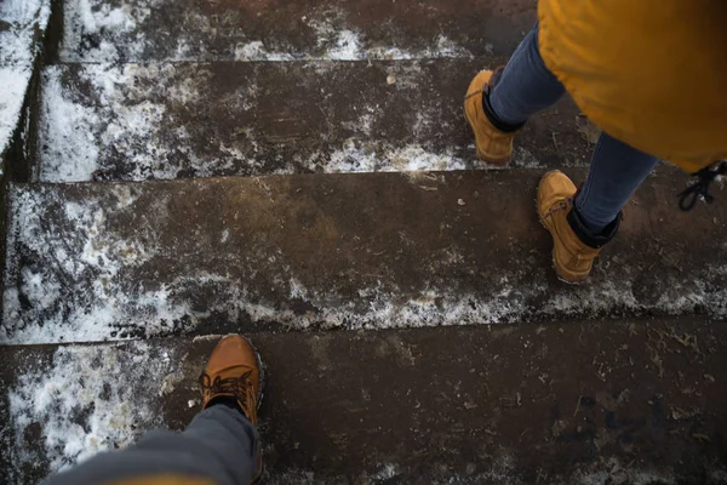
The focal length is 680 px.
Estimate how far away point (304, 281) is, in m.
1.61
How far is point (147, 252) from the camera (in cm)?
160.1
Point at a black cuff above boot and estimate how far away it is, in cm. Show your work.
Location: (589, 233)
Edges: (568, 222), (613, 237)
Apparent size = √((613 - 568)² + (237 - 222)²) = 47 px
Actual size ≈ 10.7 cm
Depth = focal length × actual size / apparent size = 680 × 10.7 / 47 = 154.8 cm
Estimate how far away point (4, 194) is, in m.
1.57
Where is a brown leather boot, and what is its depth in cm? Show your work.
Location: (235, 381)
Edges: (224, 337), (258, 479)
Apparent size = √((258 - 224)² + (479 - 337)²) = 146 px
Actual size ≈ 31.6 cm
Depth = focal length × actual size / apparent size = 680 × 31.6 / 146 = 147.2 cm
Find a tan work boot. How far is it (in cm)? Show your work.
Location: (568, 229)
Edges: (548, 172), (585, 278)
Apparent size = √((585 - 548)² + (278 - 172)²) = 112 px
Actual size ≈ 26.6 cm
Depth = focal length × actual size / apparent size = 680 × 26.6 / 112 = 161.5 cm
